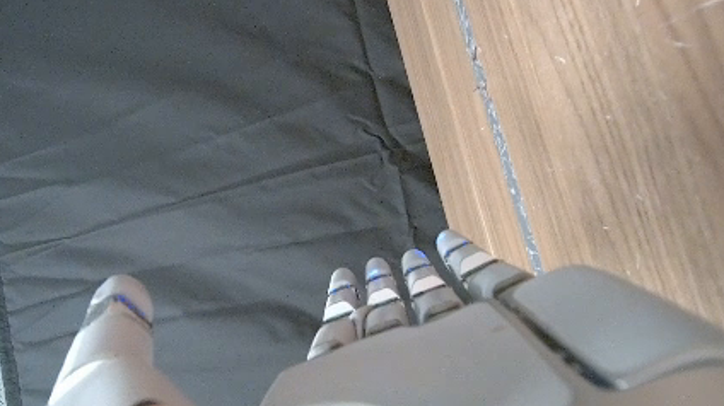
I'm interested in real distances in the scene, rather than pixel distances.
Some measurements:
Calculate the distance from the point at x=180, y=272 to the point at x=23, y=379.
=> Approximately 38.3 centimeters.
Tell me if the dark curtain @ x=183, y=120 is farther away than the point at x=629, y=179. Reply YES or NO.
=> YES.
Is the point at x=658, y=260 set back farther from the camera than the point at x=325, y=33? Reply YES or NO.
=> NO.
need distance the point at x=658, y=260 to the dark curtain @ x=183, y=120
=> Approximately 68.2 centimeters.
